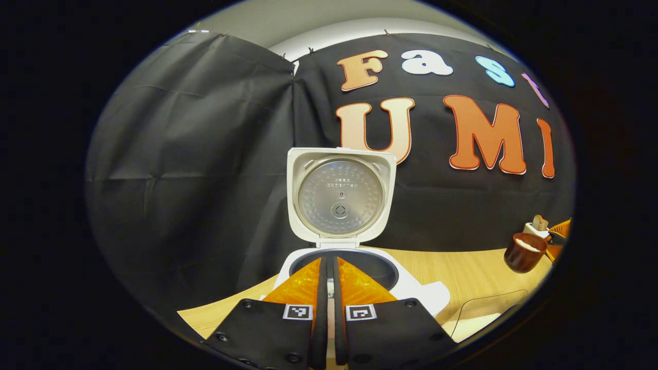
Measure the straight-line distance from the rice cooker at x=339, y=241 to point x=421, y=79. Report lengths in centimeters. 71.6 cm
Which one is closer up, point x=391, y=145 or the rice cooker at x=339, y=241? the rice cooker at x=339, y=241
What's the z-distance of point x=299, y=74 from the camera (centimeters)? 91.2 cm
